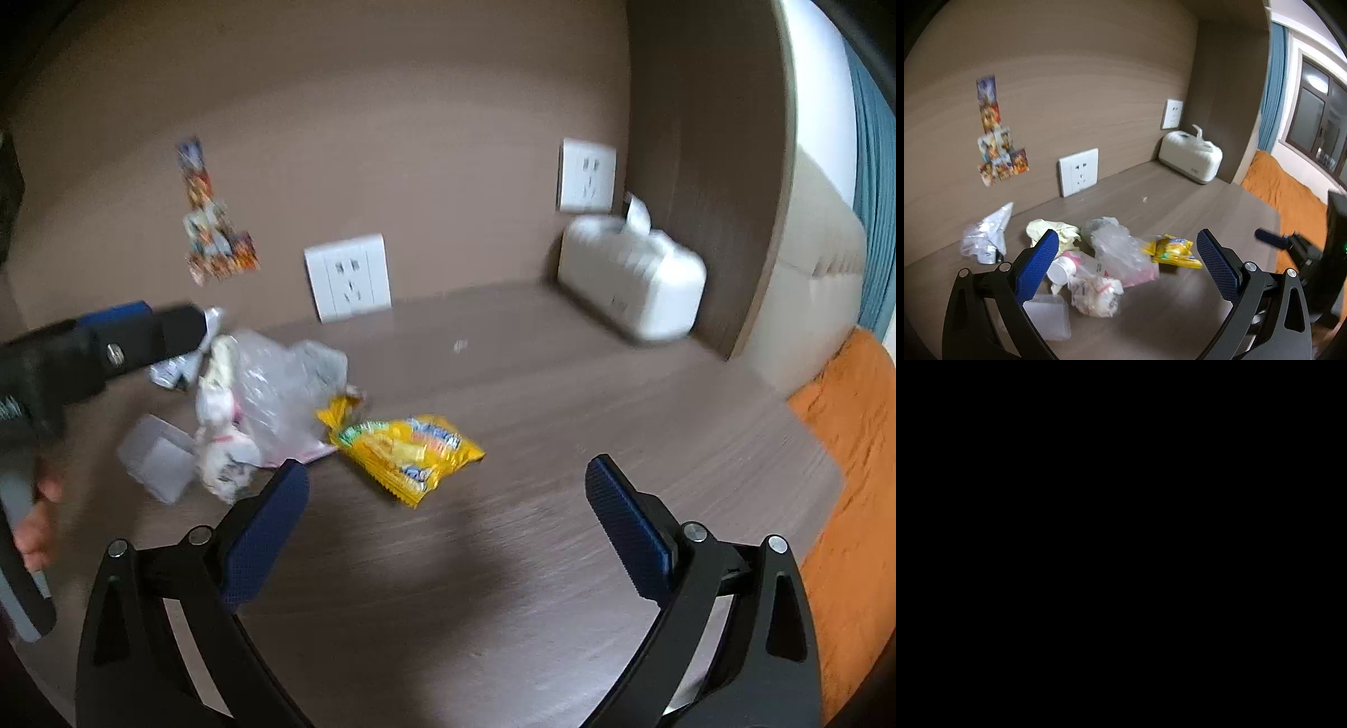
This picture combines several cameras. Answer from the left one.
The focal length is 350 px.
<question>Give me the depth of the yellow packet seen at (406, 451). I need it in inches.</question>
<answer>~8.0 in.</answer>
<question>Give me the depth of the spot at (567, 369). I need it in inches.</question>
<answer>~11.7 in.</answer>
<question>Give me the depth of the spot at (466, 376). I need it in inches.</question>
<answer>~11.6 in.</answer>
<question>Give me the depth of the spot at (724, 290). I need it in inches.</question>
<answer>~10.7 in.</answer>
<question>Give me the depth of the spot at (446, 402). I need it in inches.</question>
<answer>~10.7 in.</answer>
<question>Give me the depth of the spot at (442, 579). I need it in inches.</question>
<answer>~6.5 in.</answer>
